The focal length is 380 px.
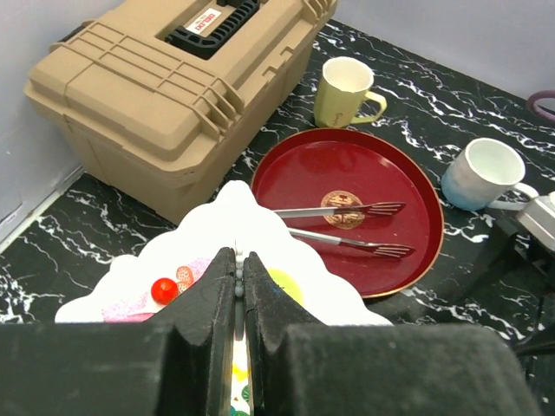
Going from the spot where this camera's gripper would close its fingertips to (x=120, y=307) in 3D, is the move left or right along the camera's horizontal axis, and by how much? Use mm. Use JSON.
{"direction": "left", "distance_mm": 65}

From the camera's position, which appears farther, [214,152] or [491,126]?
[491,126]

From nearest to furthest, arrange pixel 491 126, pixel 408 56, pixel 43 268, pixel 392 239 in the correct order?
pixel 43 268 → pixel 392 239 → pixel 491 126 → pixel 408 56

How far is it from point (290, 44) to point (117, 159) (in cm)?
28.1

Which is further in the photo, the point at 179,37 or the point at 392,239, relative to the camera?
the point at 392,239

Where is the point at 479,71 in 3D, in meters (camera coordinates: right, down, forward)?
(0.421, -0.287, 0.822)

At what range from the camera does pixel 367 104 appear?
0.74 m

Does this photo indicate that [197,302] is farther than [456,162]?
No

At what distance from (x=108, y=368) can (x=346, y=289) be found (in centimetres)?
21.2

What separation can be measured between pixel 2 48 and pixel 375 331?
0.55 metres

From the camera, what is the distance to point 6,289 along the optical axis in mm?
478

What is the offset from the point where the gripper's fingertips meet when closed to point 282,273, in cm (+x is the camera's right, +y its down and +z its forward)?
(1.8, 2.2, 8.9)

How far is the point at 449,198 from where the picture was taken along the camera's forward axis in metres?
0.64

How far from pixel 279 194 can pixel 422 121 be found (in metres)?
0.34

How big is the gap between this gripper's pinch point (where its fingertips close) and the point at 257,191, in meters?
0.45

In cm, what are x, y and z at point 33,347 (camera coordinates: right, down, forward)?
(-2.1, 1.2, 3.1)

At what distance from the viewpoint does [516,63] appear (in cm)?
79.3

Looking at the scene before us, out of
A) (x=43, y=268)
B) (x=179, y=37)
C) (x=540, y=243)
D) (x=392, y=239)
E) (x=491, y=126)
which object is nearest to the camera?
(x=540, y=243)

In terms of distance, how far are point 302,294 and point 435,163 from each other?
54.5 centimetres

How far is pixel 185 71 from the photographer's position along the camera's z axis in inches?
16.63

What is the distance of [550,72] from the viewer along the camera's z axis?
30.73 inches

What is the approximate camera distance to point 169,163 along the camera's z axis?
1.287 feet

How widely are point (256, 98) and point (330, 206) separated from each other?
0.22 metres

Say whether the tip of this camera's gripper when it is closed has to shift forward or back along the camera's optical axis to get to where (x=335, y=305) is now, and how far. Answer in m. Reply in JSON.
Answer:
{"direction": "forward", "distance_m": 0.080}

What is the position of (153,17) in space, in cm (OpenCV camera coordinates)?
(-15.8, -24.3, 46.6)

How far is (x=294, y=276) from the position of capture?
0.776 feet

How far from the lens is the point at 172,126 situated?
0.38 meters
